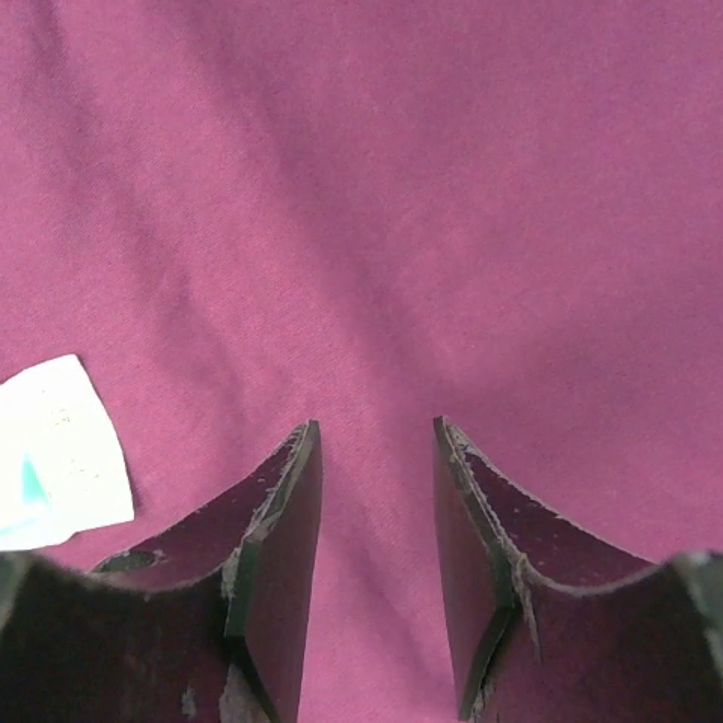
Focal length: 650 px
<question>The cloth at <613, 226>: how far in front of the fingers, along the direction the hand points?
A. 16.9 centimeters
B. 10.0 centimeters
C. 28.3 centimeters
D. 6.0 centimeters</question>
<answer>B</answer>
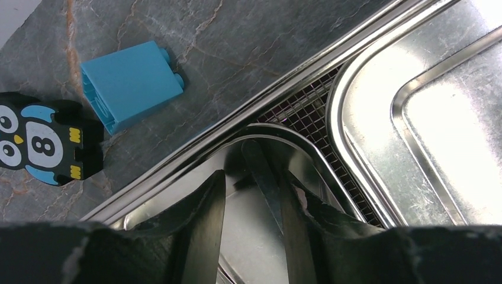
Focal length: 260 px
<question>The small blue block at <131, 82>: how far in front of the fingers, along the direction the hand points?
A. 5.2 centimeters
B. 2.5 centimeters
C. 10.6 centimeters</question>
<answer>B</answer>
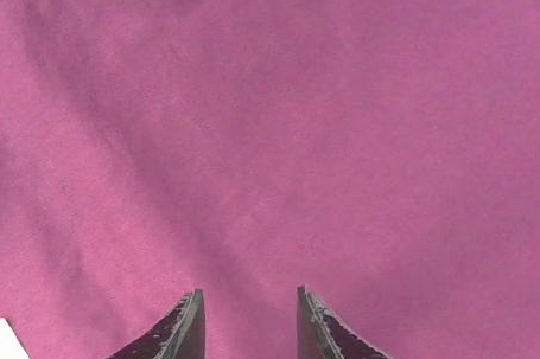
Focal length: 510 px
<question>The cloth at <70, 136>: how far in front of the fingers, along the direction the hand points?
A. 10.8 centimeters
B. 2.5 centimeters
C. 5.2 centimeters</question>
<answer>A</answer>
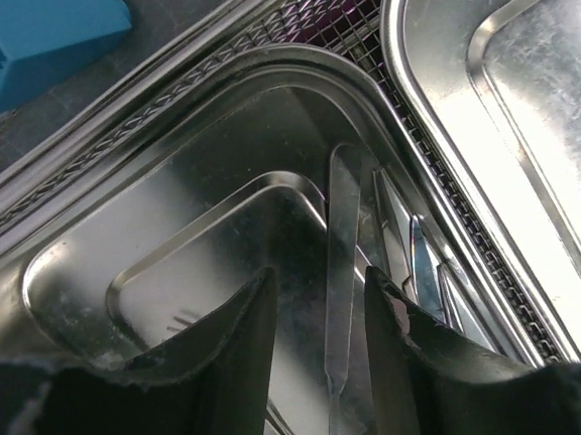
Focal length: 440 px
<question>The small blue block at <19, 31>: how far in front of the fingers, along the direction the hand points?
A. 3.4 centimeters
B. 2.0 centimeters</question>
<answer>A</answer>
